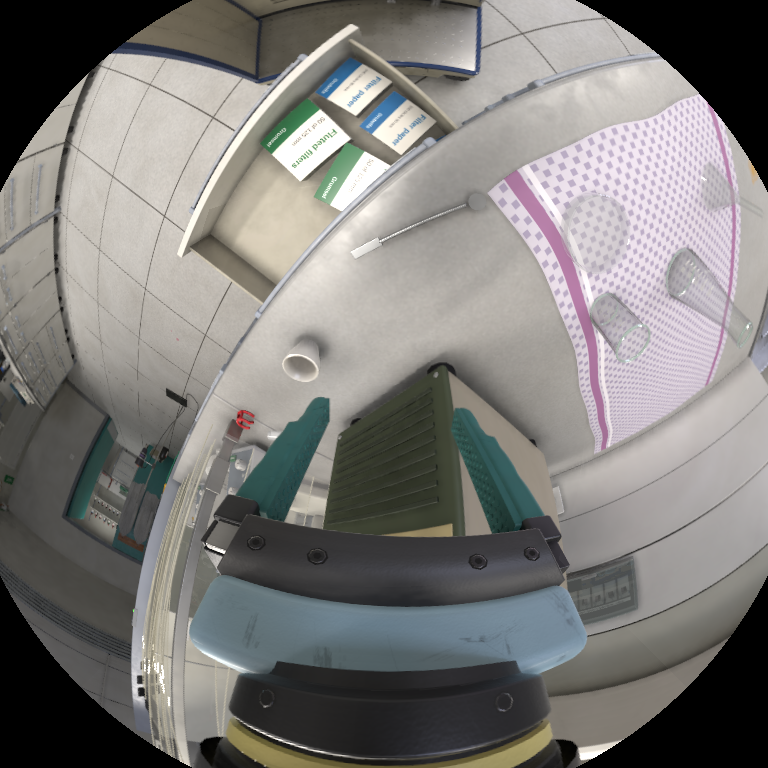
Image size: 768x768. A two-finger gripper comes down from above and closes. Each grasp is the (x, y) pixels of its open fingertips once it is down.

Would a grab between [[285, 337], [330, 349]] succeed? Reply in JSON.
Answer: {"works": true}

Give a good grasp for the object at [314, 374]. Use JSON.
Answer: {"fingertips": [[283, 342], [330, 361]]}

